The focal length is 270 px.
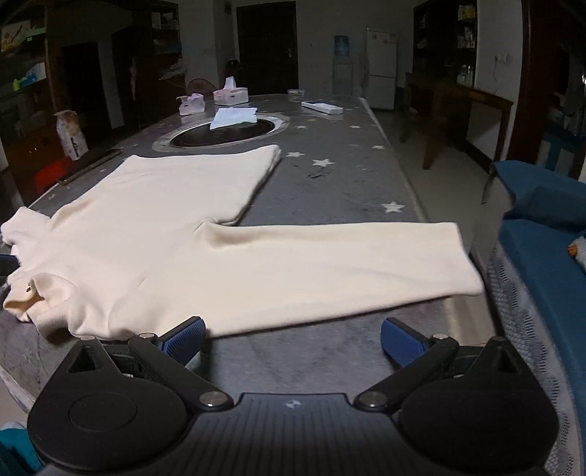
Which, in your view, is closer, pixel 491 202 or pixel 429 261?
pixel 429 261

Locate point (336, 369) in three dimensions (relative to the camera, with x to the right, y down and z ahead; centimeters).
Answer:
(2.4, 6.4, 14.0)

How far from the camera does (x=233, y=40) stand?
3.569 metres

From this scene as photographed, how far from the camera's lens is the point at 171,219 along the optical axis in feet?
0.820

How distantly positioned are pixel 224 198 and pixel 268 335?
0.166 metres

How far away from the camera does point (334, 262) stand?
200 millimetres

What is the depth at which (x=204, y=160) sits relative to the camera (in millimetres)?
365

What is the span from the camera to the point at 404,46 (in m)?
3.264

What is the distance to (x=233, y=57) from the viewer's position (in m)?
3.705

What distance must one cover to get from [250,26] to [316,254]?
16.875 feet

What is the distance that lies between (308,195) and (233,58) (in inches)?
192.34

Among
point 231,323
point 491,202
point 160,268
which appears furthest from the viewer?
point 491,202

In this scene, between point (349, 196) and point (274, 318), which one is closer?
point (274, 318)

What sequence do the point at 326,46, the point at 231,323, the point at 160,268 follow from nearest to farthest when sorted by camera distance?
1. the point at 231,323
2. the point at 160,268
3. the point at 326,46

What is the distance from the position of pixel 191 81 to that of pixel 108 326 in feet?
14.747

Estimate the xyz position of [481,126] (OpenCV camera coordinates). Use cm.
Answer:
(187.3, -126.3, 200.5)

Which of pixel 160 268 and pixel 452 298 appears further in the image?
pixel 160 268

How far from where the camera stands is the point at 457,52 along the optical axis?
214.2 cm

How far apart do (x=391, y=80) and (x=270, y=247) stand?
458.5 cm

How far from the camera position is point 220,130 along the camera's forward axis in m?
0.558

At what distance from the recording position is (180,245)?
0.210 metres

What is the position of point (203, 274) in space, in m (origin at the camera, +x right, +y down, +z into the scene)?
(-0.065, 0.015, 0.189)

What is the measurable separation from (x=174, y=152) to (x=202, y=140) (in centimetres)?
7.2
